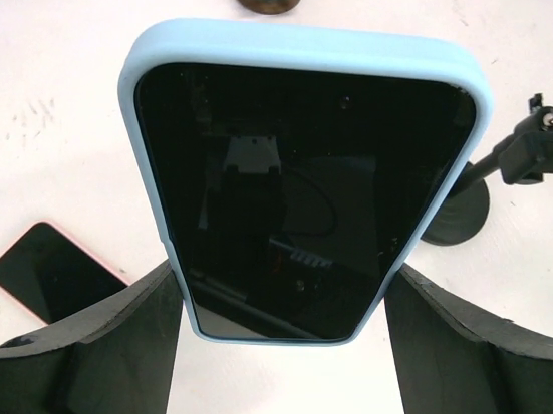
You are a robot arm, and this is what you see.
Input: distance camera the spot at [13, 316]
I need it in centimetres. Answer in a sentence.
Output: From the lens, the spot at [13, 316] is about 37.2 cm away.
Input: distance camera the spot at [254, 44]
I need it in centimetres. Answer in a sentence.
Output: From the lens, the spot at [254, 44] is about 6.7 cm away.
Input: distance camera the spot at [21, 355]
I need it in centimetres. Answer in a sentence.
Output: From the lens, the spot at [21, 355] is about 6.0 cm away.
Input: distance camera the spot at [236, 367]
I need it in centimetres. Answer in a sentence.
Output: From the lens, the spot at [236, 367] is about 37.4 cm away.
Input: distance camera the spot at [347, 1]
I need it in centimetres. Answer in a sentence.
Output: From the lens, the spot at [347, 1] is about 52.2 cm away.
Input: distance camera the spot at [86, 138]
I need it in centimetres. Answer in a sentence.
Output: From the lens, the spot at [86, 138] is about 43.2 cm away.
